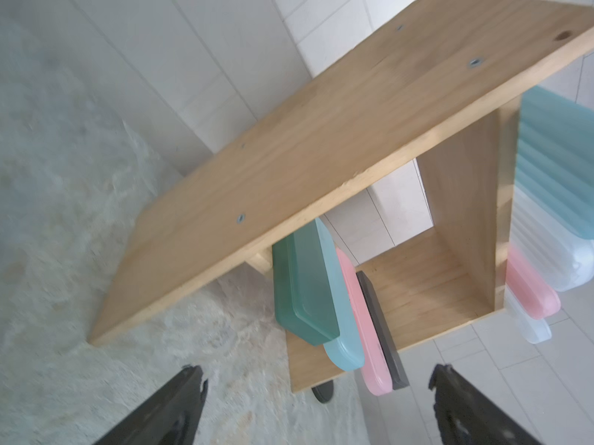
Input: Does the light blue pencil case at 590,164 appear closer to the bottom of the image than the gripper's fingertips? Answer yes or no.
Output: No.
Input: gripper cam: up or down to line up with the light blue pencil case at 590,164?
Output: I'd say up.
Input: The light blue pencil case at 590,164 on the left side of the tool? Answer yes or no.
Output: No
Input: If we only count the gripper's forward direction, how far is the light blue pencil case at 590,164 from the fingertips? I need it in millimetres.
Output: Around 83 mm to go.
